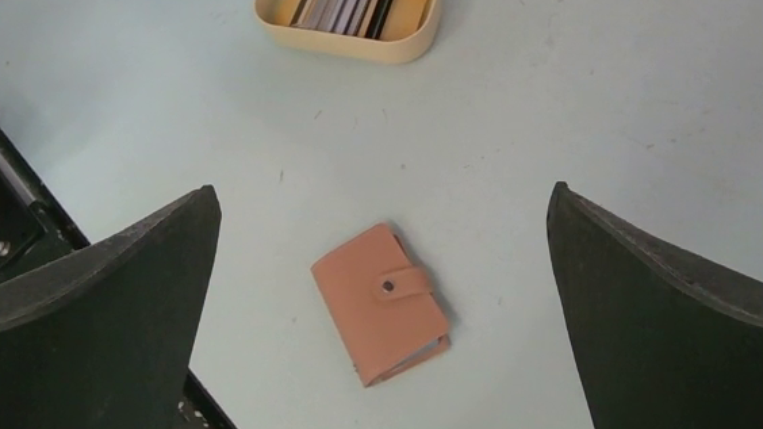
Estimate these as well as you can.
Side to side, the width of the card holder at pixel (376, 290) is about 8.2 cm.
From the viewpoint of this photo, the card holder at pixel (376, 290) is 46.0 cm away.
